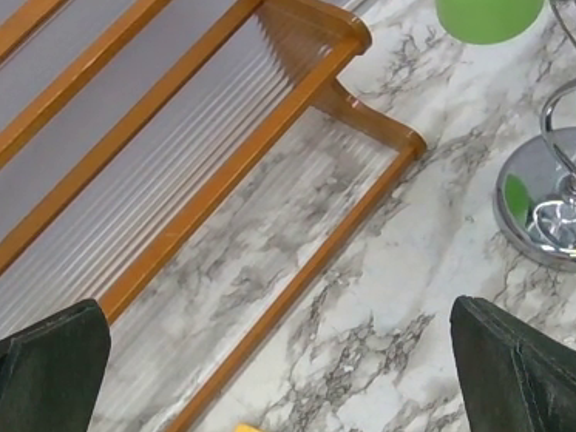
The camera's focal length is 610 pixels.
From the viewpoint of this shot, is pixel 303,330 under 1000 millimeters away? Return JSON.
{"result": true}
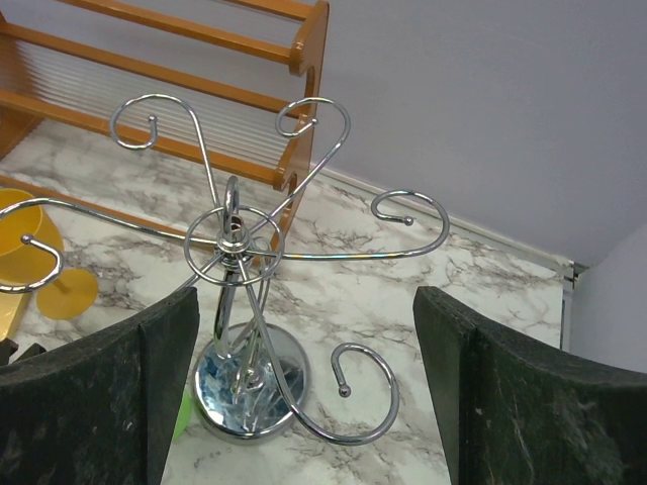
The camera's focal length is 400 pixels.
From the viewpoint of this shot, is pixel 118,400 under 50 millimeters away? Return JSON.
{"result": false}
